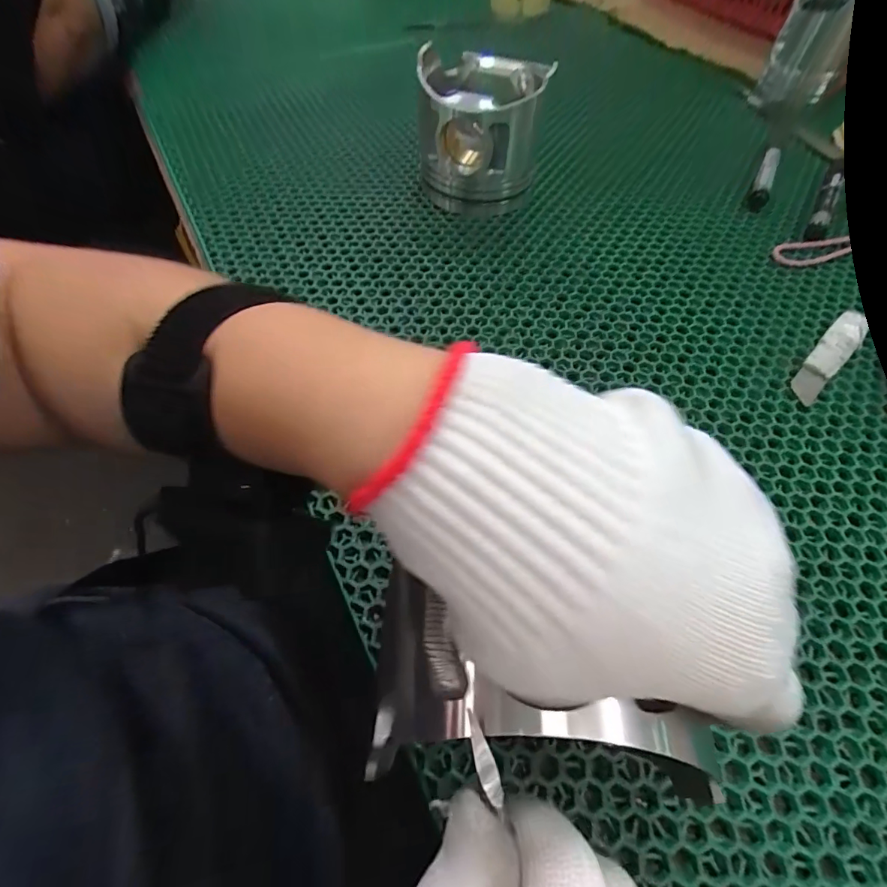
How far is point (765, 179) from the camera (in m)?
0.427
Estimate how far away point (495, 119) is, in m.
0.357
